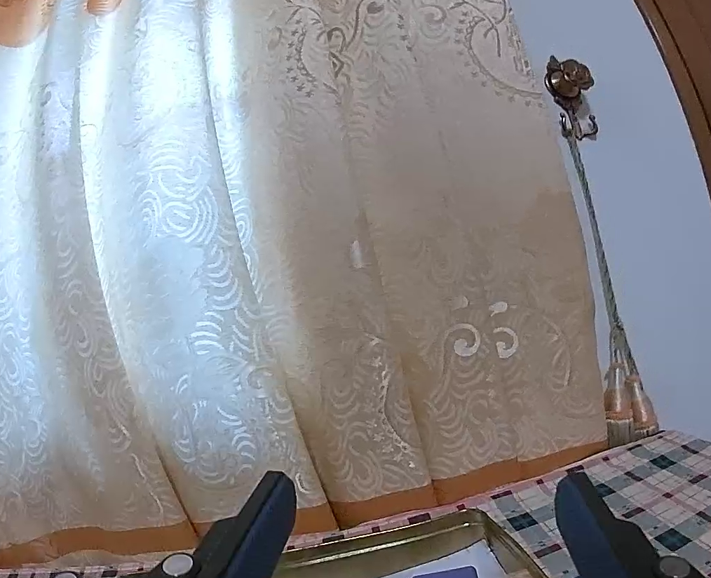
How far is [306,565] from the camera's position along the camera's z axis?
0.839ft

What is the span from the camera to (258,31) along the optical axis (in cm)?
40.2

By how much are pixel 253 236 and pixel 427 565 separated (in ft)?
1.020

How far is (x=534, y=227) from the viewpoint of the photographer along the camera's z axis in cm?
38.3

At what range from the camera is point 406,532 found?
26.2 centimetres

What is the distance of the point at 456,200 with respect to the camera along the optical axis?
14.83 inches

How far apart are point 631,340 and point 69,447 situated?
669 mm

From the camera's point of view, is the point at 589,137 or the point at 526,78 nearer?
the point at 526,78

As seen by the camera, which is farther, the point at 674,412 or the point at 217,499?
the point at 674,412

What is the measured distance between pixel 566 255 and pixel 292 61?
33.1 centimetres

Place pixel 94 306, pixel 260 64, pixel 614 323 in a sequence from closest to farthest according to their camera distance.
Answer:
pixel 94 306
pixel 260 64
pixel 614 323

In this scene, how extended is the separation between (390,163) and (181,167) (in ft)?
0.622

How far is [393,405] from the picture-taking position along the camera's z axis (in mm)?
376

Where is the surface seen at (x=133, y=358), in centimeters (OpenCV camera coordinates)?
(-21.7, 5.7, 37.4)

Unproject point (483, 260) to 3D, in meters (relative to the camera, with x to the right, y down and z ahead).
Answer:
(0.114, -0.027, 0.378)

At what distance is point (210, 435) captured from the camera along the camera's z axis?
0.366m

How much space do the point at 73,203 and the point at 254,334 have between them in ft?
0.786

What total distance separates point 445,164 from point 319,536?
36.6 centimetres

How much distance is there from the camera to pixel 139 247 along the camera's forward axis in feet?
1.210

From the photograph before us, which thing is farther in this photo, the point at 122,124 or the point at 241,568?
the point at 122,124

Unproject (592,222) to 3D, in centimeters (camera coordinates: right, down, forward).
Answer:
(27.9, -9.1, 45.9)

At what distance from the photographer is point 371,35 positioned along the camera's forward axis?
377 millimetres

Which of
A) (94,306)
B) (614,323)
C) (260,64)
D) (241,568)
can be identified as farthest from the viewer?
(614,323)
